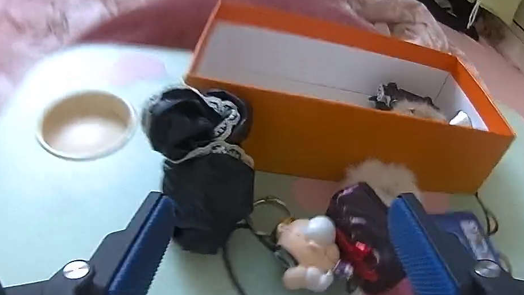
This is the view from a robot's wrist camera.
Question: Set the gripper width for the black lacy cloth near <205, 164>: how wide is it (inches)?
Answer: 1.9 in.

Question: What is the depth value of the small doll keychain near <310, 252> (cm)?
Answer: 16.4 cm.

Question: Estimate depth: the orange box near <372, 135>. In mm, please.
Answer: 215 mm.

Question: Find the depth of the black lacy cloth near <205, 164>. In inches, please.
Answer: 6.5 in.

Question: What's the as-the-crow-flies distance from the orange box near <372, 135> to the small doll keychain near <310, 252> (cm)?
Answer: 8.7 cm.

